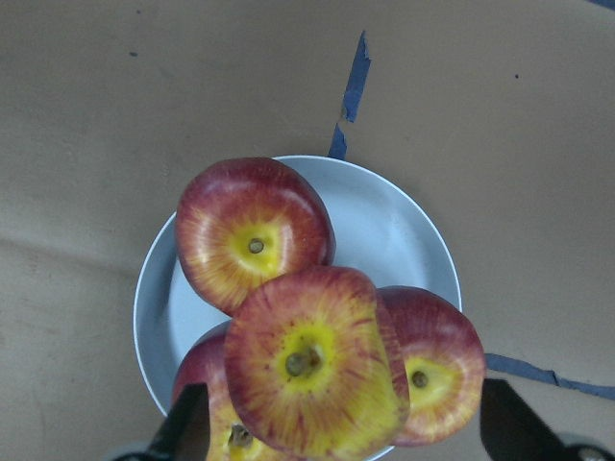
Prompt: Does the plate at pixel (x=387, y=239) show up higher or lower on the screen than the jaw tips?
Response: Higher.

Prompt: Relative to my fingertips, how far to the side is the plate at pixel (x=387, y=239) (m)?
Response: Right by 0.033 m.

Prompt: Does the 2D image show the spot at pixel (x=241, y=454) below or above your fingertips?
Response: Below.

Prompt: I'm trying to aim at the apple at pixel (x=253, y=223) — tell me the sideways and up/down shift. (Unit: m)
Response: Left by 0.036 m and up by 0.058 m.

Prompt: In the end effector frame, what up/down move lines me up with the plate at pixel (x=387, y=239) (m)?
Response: Up by 0.042 m.

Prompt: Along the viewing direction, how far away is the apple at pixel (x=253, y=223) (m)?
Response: Around 0.192 m.

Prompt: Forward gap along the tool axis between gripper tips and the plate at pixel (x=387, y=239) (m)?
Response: Around 0.109 m.

